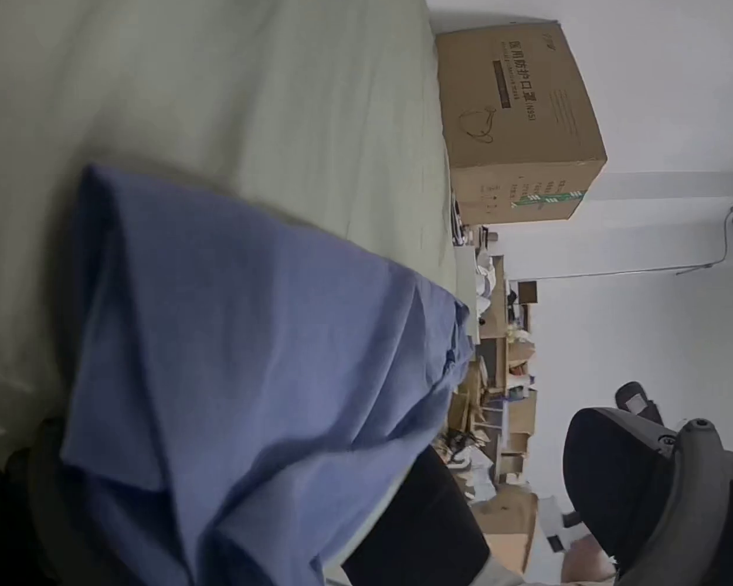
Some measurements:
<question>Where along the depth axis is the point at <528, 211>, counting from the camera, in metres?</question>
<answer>It's roughly 1.163 metres from the lens.</answer>
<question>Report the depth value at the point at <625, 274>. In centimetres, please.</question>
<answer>Depth: 283.5 centimetres.</answer>
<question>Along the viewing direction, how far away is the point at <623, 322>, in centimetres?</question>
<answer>Its depth is about 283.2 centimetres.</answer>
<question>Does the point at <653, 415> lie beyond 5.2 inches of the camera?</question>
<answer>Yes</answer>
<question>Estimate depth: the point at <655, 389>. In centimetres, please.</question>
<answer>Maybe 266.0 centimetres.</answer>
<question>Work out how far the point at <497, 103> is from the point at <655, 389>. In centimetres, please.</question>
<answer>Approximately 369.8 centimetres.</answer>
